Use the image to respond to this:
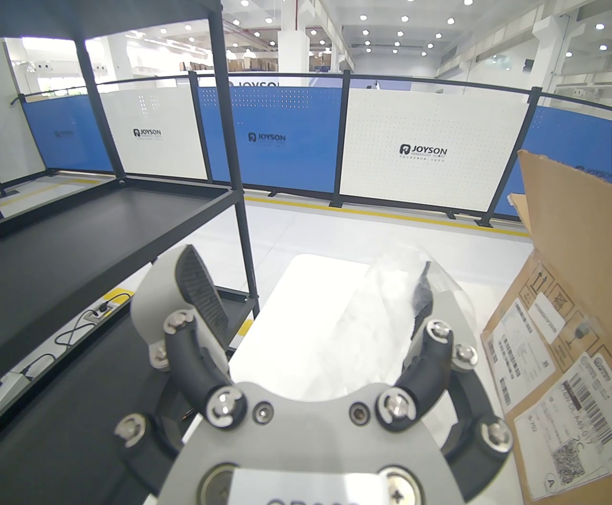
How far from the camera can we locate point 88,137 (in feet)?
8.639

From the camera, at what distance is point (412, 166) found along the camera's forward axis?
6.952 ft

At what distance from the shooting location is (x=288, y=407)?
0.202ft

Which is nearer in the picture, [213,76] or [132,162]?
[213,76]

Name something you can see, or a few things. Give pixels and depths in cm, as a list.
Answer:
- black metal shelf rack [119, 214]: 45.3 cm

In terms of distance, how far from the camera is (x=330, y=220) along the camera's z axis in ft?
7.039

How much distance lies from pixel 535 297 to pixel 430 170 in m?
2.206

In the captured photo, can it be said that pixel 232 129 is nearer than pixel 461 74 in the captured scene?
Yes

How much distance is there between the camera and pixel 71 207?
47.3cm

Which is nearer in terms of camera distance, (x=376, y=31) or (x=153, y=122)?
(x=153, y=122)

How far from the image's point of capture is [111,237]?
0.380 m

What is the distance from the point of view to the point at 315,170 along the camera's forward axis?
231.7cm

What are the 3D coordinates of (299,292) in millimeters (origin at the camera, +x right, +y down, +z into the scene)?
(-21, 71, 411)

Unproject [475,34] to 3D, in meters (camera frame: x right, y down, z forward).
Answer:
(3.059, -4.094, 3.804)

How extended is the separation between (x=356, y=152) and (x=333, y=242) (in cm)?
96.7

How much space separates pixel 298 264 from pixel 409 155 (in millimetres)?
2060

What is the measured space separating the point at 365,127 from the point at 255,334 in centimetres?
218.2

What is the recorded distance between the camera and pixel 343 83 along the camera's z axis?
1.896 meters
